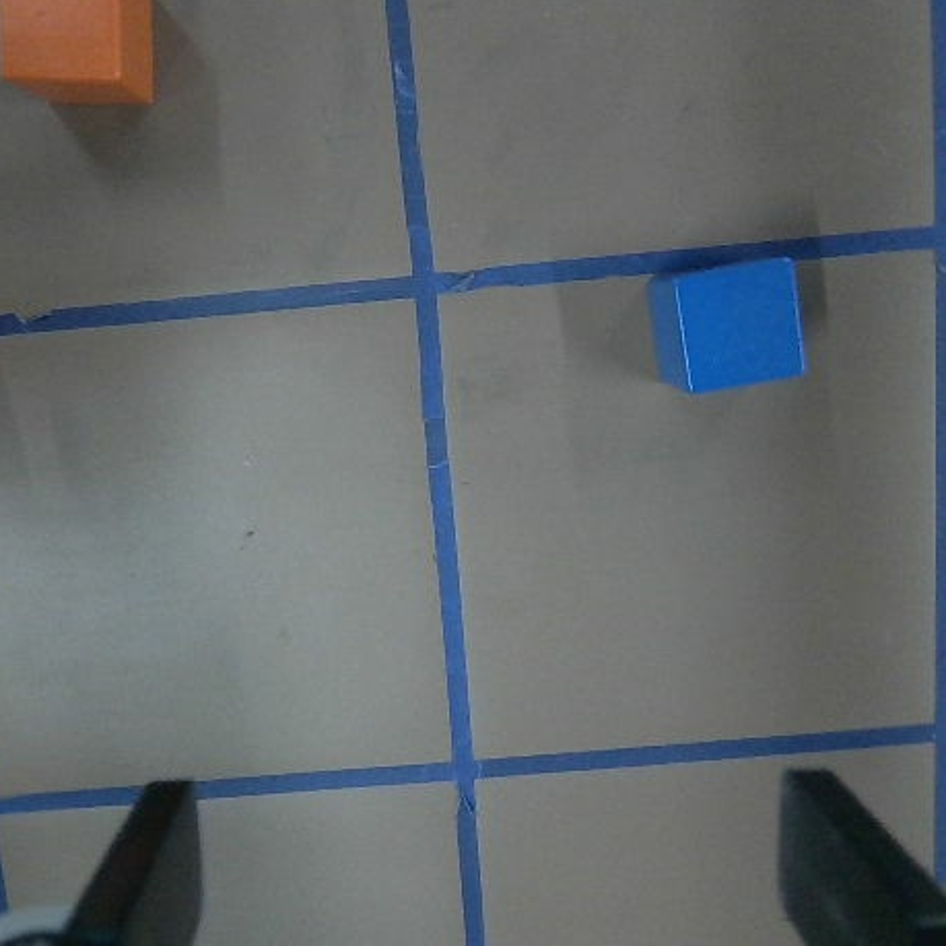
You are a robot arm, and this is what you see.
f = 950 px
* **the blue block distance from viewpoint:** 0.391 m
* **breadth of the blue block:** 0.060 m
